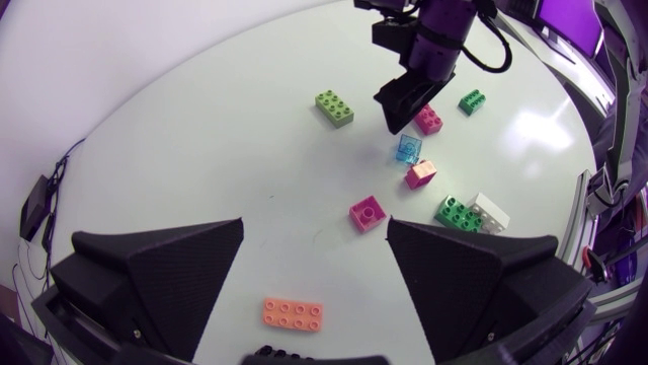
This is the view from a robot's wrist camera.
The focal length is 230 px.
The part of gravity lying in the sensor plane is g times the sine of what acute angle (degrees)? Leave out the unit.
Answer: 26
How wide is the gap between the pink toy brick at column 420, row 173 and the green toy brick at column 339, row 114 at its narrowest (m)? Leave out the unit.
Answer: 0.12
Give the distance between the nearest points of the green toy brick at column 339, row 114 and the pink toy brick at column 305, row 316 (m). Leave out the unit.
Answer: 0.24
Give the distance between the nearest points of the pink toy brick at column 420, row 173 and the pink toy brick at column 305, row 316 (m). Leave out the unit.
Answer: 0.18
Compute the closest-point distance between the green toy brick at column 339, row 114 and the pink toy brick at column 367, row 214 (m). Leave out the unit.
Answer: 0.12
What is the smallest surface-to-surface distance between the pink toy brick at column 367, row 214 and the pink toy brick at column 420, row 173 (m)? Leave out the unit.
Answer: 0.05
